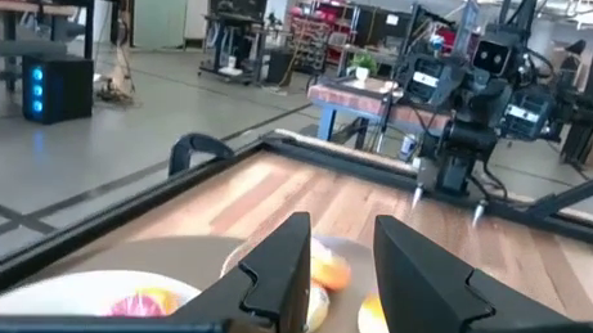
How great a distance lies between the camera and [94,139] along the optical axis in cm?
343.6

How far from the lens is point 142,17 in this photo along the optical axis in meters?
6.05

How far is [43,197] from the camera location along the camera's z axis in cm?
241.3

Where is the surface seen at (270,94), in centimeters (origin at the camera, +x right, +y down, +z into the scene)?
(-34.7, -98.6, 573.1)

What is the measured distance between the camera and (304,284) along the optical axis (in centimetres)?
8.3

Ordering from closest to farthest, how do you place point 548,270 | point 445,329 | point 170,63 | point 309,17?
point 445,329 < point 548,270 < point 309,17 < point 170,63

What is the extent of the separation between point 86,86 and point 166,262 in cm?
393.3

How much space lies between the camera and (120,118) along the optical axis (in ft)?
13.35

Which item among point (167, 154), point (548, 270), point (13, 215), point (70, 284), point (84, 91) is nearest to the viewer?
point (70, 284)

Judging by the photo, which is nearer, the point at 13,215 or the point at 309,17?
the point at 13,215

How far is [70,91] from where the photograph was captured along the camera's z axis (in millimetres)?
3719

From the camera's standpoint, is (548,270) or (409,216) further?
(409,216)

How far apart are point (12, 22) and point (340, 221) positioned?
4249 mm

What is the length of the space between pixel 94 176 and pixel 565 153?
5.56m

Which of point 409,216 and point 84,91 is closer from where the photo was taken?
point 409,216

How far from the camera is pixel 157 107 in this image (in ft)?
15.47

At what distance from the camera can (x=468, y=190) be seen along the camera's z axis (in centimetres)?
76.3

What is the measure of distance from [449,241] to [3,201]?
2.49m

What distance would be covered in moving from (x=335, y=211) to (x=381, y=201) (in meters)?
0.12

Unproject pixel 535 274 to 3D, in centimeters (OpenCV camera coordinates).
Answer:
(32.7, 14.8, 55.3)

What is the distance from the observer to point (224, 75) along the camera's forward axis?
6.29 metres

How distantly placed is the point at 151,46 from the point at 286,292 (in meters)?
6.73

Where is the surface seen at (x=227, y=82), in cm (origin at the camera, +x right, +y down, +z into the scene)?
(-99.9, -121.0, 607.7)
